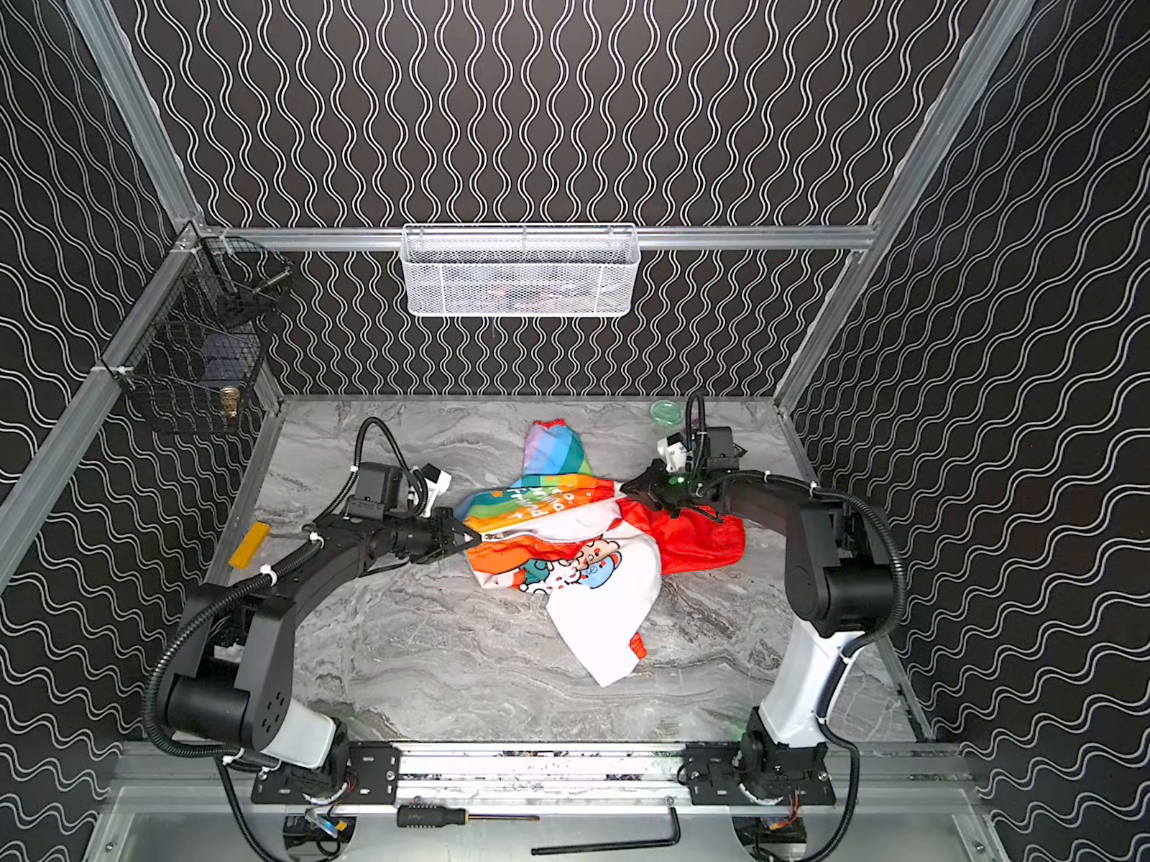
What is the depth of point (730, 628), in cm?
89.2
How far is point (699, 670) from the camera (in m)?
0.854
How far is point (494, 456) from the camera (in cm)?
111.9
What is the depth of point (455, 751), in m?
0.787
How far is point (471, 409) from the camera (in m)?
1.202
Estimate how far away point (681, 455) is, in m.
0.954
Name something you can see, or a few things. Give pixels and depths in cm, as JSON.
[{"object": "black allen key", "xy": [675, 812], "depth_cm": 72.4}]
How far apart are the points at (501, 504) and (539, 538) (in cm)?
9.1
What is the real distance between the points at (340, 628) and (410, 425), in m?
0.458
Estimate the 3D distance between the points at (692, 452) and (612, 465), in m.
0.258
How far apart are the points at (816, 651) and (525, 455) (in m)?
0.647
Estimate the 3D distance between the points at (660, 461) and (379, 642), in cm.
55.9
